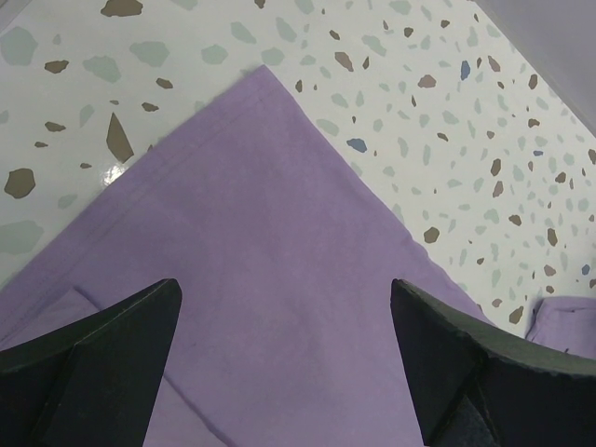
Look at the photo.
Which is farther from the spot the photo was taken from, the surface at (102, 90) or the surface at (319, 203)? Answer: surface at (319, 203)
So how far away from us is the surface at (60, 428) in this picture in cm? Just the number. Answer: 7.4
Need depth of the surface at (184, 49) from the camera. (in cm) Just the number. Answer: 25.7
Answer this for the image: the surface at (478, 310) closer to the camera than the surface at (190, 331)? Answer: No.
